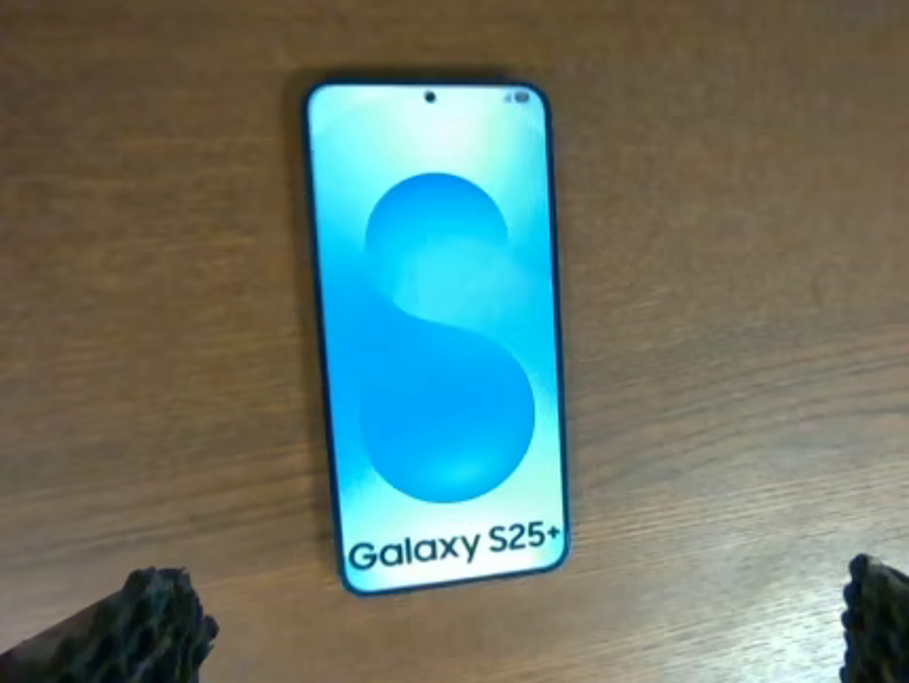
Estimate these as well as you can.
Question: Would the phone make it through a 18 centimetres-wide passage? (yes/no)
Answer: Yes.

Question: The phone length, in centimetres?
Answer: 15.6 centimetres.

